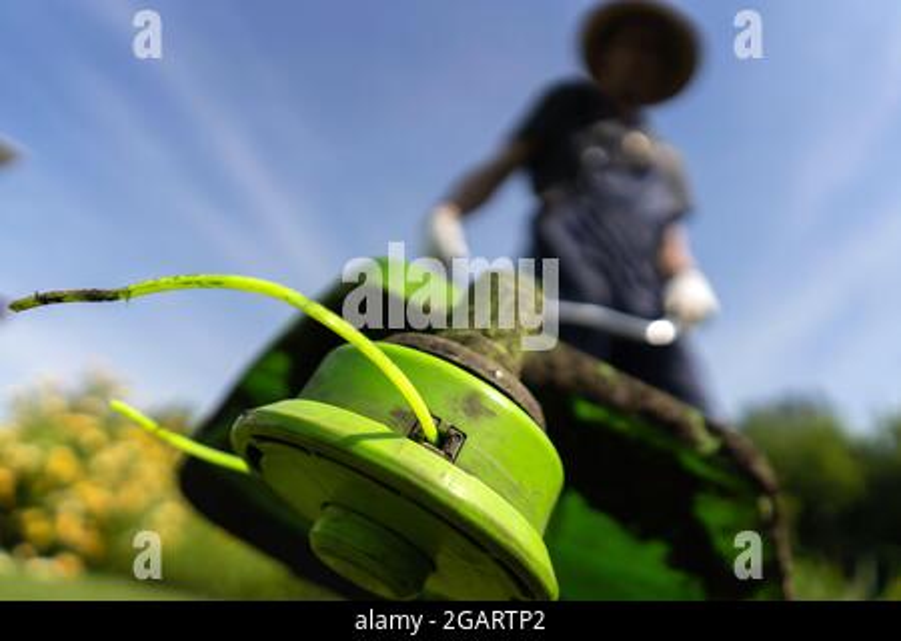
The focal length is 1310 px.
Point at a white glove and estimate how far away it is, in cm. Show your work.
Pixel: (445, 235)
Endpoints: (443, 205), (449, 263)
Span in the image = sqrt((449 - 443)^2 + (263 - 205)^2) = 58 px
Actual span ≈ 14.0 cm
Distance from the camera = focal length * actual span / span in the image = 1310 * 14.0 / 58 = 316.2 cm
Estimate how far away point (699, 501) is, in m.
2.374
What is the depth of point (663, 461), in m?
2.355
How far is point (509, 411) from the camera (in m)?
1.927
